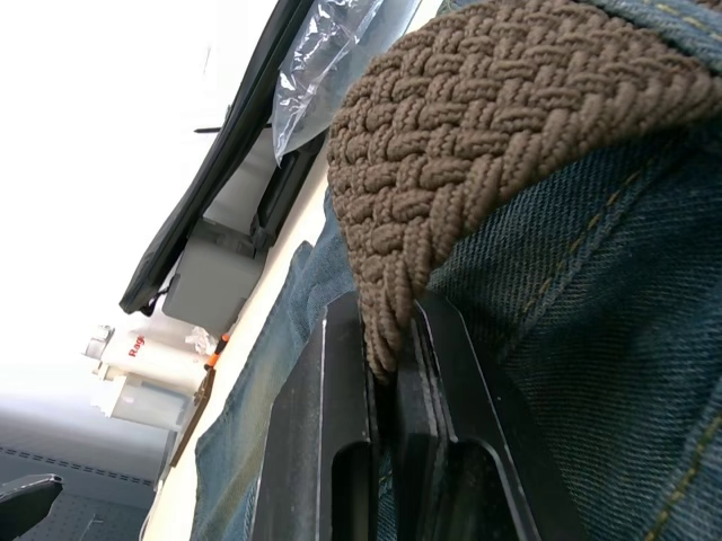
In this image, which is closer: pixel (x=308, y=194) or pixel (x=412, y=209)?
pixel (x=412, y=209)
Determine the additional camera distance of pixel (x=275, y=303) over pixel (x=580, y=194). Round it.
30 cm
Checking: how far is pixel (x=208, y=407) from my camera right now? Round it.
62 cm
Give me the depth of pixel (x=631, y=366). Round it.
7 cm
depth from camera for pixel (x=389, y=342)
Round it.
6 cm
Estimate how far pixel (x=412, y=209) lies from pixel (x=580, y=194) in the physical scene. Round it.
4 cm
